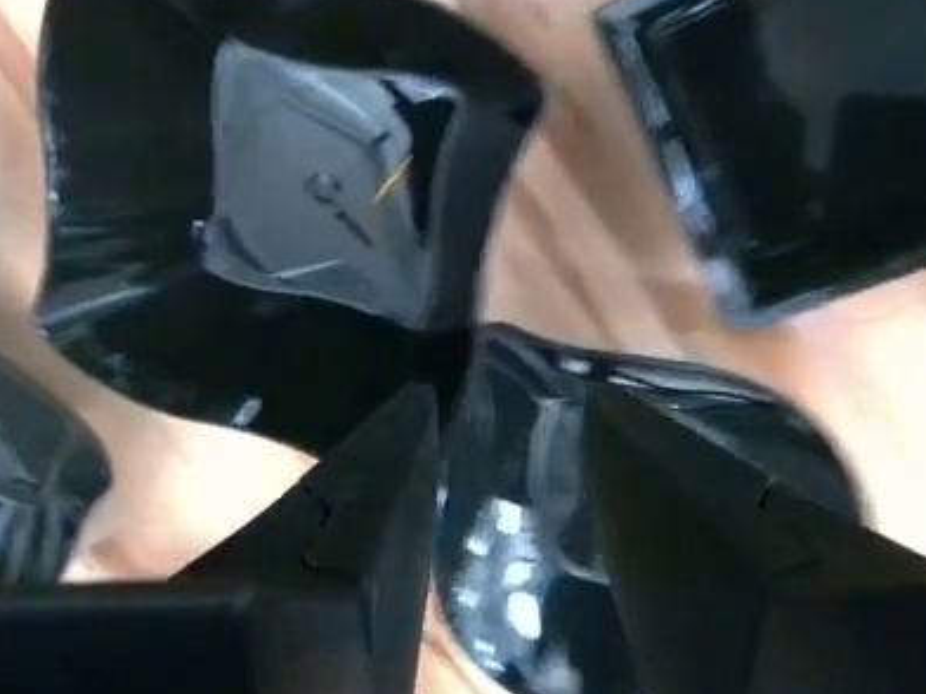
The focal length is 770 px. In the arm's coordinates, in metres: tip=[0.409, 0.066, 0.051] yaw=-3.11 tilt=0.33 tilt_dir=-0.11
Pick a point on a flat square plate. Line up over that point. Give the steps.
Flat square plate: at (858, 93)
Going straight down, the gripper lands at: (582, 297)
Error right in the picture ≈ 0.043 m
Error up in the picture ≈ 0.043 m
Picture right, in the arm's axes = (cos(yaw), sin(yaw)) = (cos(-3.11), sin(-3.11)) = (-1.000, -0.032)
Picture up, in the arm's axes = (-sin(yaw), cos(yaw)) = (0.032, -1.000)
Move = error right × picture right + error up × picture up = 0.043 × (-1.000, -0.032) + 0.043 × (0.032, -1.000) = (-0.042, -0.044) m
Goal = tip + move = (0.409, 0.066) + (-0.042, -0.044) = (0.367, 0.022) m
Length of the move = √((-0.042)² + (-0.044)²) = 0.061 m
Lined up before moving (within 0.02 m)? 0.061 ≥ 0.02, so no
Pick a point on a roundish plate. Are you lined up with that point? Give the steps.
Roundish plate: at (778, 435)
Going straight down, the gripper lands at: (582, 297)
Error right in the picture ≈ 0.038 m
Error up in the picture ≈ -0.013 m
Picture right, in the arm's axes = (cos(yaw), sin(yaw)) = (cos(-3.11), sin(-3.11)) = (-1.000, -0.032)
Picture up, in the arm's axes = (-sin(yaw), cos(yaw)) = (0.032, -1.000)
Move = error right × picture right + error up × picture up = 0.038 × (-1.000, -0.032) + (-0.013) × (0.032, -1.000) = (-0.038, 0.012) m
Goal = tip + move = (0.409, 0.066) + (-0.038, 0.012) = (0.371, 0.078) m
Length of the move = √((-0.038)² + 0.012²) = 0.040 m
Lined up (within 0.02 m)? 0.040 ≥ 0.02, so no
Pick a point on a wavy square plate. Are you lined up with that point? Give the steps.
Wavy square plate: at (294, 190)
Going straight down, the gripper lands at: (582, 297)
Error right in the picture ≈ -0.053 m
Error up in the picture ≈ 0.023 m
Picture right, in the arm's axes = (cos(yaw), sin(yaw)) = (cos(-3.11), sin(-3.11)) = (-1.000, -0.032)
Picture up, in the arm's axes = (-sin(yaw), cos(yaw)) = (0.032, -1.000)
Move = error right × picture right + error up × picture up = -0.053 × (-1.000, -0.032) + 0.023 × (0.032, -1.000) = (0.054, -0.021) m
Goal = tip + move = (0.409, 0.066) + (0.054, -0.021) = (0.463, 0.045) m
Length of the move = √(0.054² + (-0.021)²) = 0.058 m
Lined up (within 0.02 m)? 0.058 ≥ 0.02, so no
